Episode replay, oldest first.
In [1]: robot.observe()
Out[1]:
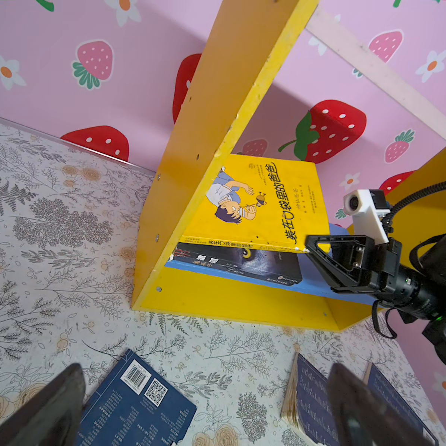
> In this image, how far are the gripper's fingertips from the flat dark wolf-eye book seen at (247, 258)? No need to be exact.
Approximately 11 inches
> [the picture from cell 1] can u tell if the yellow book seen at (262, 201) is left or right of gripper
Right
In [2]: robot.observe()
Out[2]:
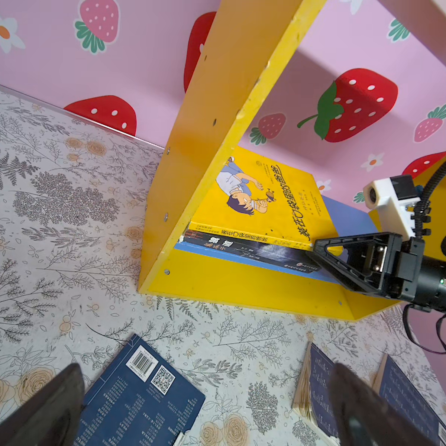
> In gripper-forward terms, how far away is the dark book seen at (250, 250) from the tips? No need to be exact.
Approximately 8 inches
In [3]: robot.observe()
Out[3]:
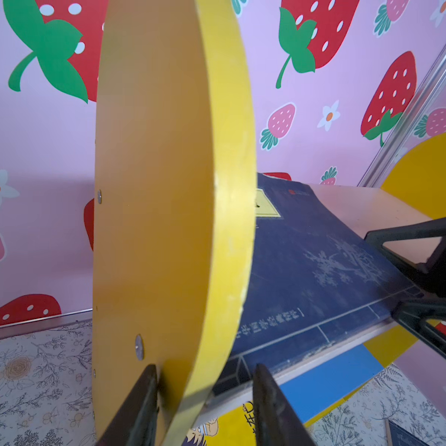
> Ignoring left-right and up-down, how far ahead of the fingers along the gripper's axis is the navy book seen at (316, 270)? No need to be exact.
Approximately 3 inches
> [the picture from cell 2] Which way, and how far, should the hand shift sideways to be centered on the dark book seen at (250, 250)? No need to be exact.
Right 2 inches
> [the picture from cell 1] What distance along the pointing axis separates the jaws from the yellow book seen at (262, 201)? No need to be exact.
Approximately 11 inches
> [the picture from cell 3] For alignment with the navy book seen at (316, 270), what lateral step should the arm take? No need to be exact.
Right 3 inches
